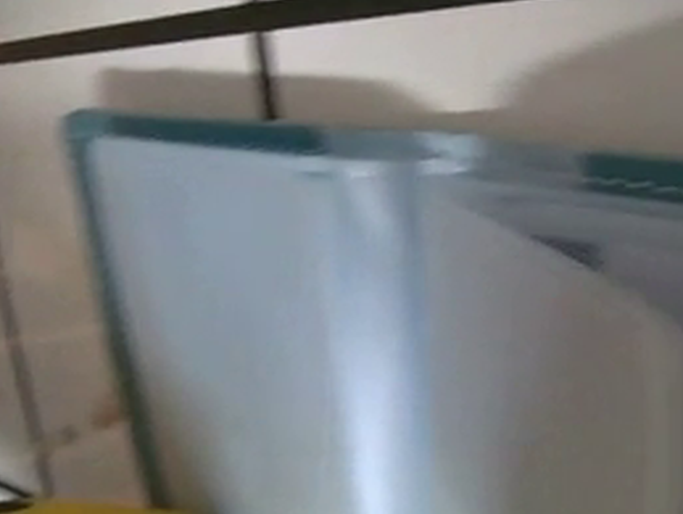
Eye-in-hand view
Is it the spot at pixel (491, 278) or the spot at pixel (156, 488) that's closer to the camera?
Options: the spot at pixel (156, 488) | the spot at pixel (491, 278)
the spot at pixel (491, 278)
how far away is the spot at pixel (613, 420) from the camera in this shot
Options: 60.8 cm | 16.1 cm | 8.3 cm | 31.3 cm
8.3 cm
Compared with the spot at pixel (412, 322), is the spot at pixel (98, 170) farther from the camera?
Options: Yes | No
Yes
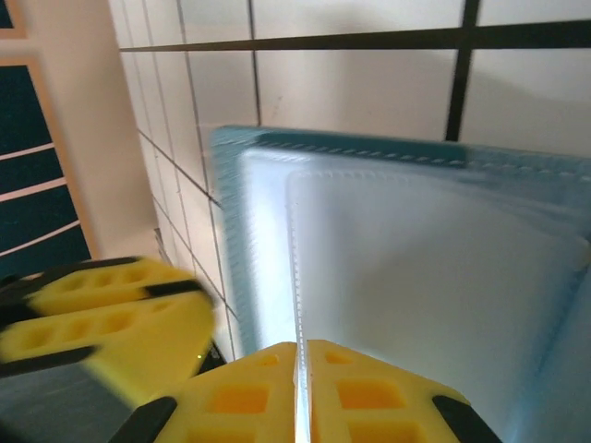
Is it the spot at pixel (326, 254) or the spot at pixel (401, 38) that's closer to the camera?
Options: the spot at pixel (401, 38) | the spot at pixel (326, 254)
the spot at pixel (401, 38)
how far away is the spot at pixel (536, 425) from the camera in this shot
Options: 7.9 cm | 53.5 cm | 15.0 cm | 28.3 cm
7.9 cm
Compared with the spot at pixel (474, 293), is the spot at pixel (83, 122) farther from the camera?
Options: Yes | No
Yes
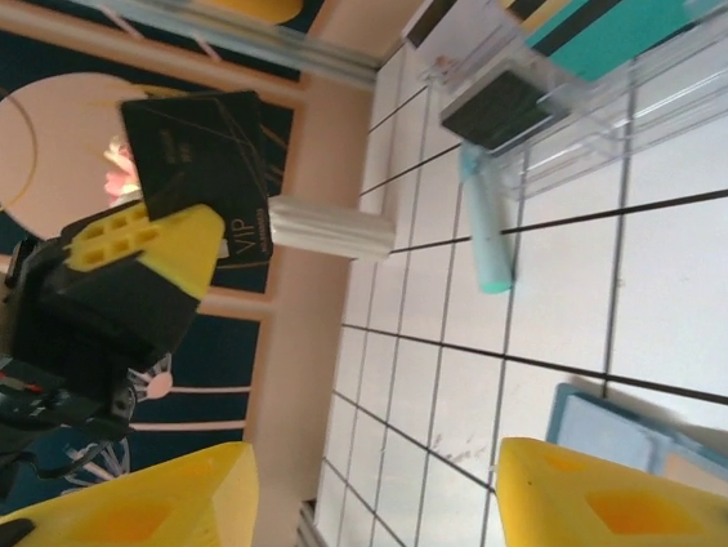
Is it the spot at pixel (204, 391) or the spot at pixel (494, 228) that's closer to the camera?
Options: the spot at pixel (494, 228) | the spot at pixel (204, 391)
the spot at pixel (494, 228)
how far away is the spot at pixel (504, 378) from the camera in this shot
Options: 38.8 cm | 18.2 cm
38.8 cm
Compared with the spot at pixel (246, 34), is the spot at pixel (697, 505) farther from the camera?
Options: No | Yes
No
